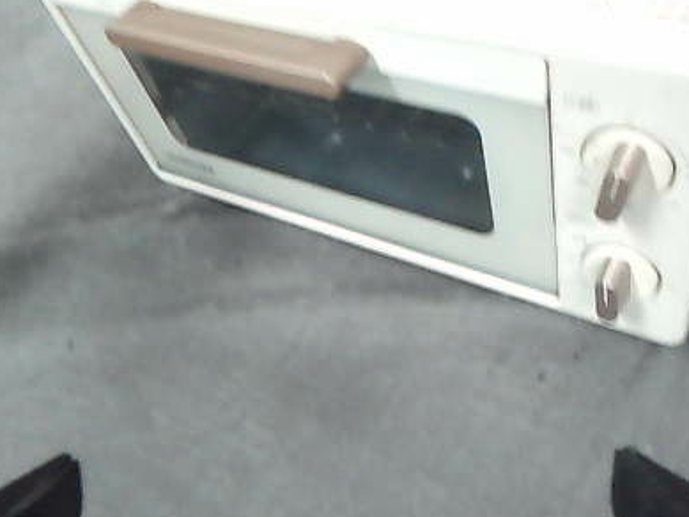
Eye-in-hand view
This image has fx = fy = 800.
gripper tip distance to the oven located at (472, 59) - 23.9 cm
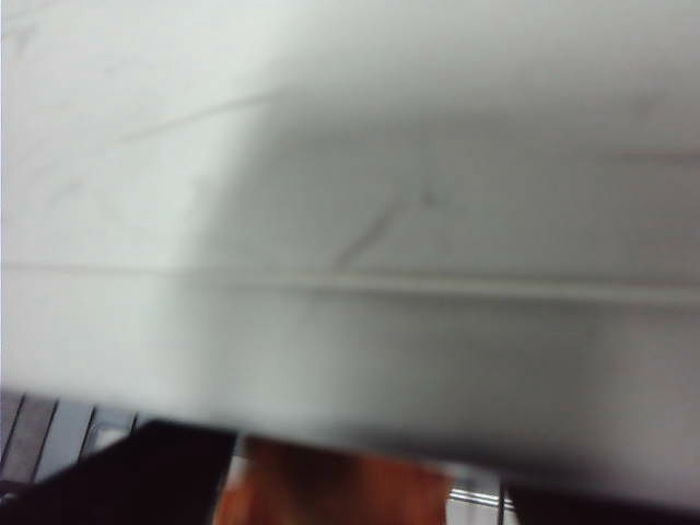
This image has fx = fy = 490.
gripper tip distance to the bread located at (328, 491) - 3.9 cm
